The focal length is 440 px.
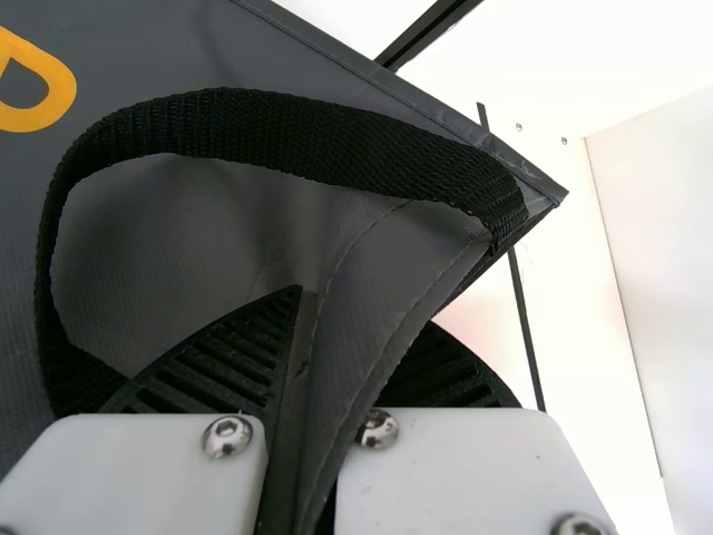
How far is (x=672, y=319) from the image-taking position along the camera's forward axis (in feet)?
2.225

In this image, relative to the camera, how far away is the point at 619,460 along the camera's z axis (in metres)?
0.637

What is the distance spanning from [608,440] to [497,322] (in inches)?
11.45

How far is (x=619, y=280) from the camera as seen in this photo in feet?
2.437

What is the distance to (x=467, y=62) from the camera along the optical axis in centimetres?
50.6

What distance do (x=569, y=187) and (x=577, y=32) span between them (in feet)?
0.949

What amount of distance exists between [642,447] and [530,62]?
2.003 ft

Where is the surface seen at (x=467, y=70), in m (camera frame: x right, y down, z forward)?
(0.134, -0.229, 0.522)

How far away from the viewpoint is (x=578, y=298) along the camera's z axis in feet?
2.150

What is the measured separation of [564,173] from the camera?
2.327ft

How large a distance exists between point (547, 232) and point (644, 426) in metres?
0.369

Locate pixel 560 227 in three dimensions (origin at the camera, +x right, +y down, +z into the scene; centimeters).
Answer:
(31.5, -5.0, 66.6)

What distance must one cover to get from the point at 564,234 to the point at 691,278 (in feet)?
0.657

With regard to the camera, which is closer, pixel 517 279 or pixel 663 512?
pixel 517 279

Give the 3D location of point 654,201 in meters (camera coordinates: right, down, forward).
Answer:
(0.479, -0.096, 0.692)

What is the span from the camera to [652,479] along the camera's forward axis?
684 millimetres

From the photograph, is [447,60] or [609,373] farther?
[609,373]

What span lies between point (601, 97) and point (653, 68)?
72mm

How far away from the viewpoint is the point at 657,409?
2.309 feet

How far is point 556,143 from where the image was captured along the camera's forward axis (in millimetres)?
714

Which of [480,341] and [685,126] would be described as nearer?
[480,341]
